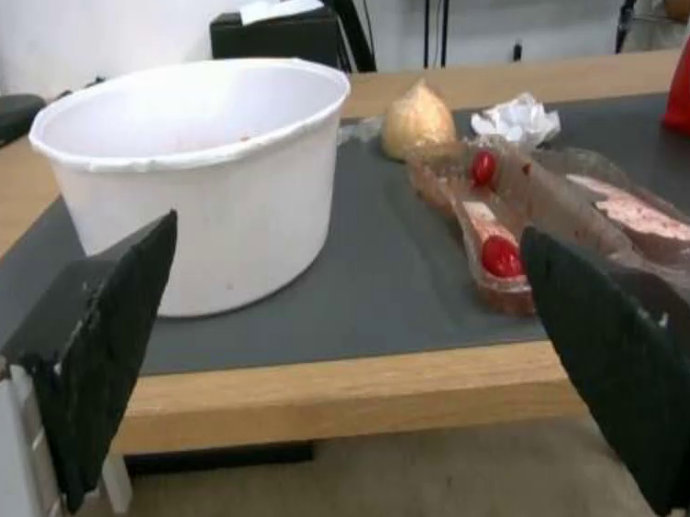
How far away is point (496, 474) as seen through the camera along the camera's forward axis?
115.6 centimetres

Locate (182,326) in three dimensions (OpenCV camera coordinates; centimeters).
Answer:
(-10.5, 3.3, 28.1)

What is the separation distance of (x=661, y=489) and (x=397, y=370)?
6.82 inches

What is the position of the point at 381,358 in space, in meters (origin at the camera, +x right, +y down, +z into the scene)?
(0.021, 0.043, 0.262)

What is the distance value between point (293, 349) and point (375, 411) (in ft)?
0.183

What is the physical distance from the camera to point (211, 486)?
1.128m

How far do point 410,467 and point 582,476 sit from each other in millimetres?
419

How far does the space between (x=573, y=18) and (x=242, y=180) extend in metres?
3.410

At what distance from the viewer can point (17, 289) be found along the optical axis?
314mm

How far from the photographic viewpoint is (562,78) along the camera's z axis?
2.439 ft

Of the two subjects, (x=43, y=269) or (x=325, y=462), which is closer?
(x=43, y=269)

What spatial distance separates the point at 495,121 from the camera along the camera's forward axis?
1.784 feet

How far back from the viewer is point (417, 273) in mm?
323

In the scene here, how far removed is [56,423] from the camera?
0.072 meters

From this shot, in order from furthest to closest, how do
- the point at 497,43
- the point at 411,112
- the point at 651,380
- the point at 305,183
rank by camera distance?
1. the point at 497,43
2. the point at 411,112
3. the point at 305,183
4. the point at 651,380

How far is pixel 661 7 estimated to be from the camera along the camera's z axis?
1.882 meters

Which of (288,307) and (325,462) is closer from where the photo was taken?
(288,307)

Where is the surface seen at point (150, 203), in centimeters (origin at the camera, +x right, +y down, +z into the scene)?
(-10.7, -2.3, 23.8)

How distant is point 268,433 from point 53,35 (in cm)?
82.2

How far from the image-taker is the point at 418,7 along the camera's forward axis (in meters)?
2.915

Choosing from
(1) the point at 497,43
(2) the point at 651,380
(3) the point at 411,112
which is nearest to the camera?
(2) the point at 651,380

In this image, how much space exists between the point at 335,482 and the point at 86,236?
0.972 meters
